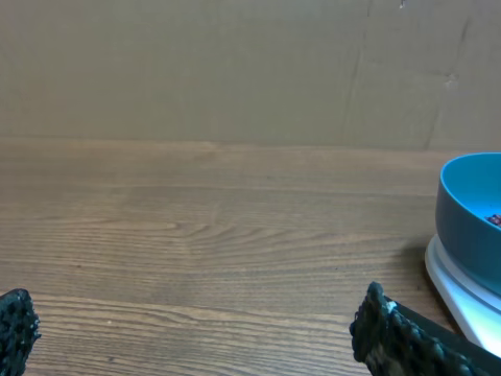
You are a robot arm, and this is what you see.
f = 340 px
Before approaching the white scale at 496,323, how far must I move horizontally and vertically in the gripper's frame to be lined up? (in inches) 8.9 inches to the right, 5.2 inches down
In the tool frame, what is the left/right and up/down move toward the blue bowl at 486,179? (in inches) 11.1 inches to the right, 2.5 inches down
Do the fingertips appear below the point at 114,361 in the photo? no
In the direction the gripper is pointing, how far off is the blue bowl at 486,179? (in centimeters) 23.2 centimeters
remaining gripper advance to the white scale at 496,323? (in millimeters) 116 millimeters
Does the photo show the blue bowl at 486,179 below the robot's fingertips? no
